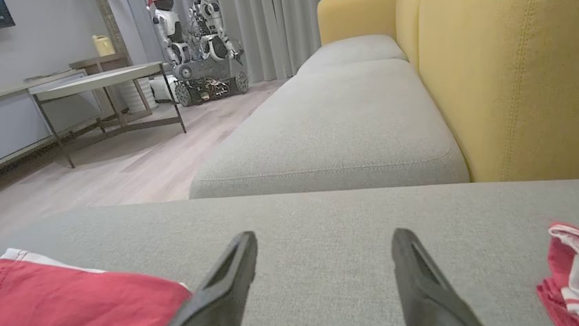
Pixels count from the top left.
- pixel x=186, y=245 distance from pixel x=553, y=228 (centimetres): 34.8
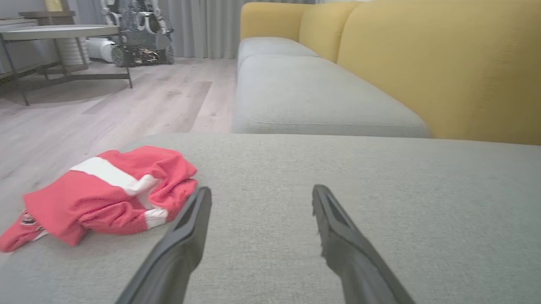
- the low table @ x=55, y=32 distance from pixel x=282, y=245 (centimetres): 206.6
